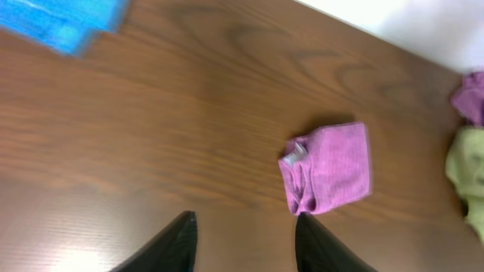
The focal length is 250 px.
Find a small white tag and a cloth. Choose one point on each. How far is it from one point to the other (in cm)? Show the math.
Small white tag: pixel (298, 154), depth ≈ 36.3 cm
Cloth: pixel (325, 162), depth ≈ 36.9 cm
Difference in the image plane ≈ 4.4 cm
Depth difference = 36.9 - 36.3 = 0.6 cm
Straight-line distance = √(difference in the image plane² + depth difference²) = √(4.4² + 0.6²) = 4.4 cm
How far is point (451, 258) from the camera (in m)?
0.51
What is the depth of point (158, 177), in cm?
32.2
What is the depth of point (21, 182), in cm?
27.1
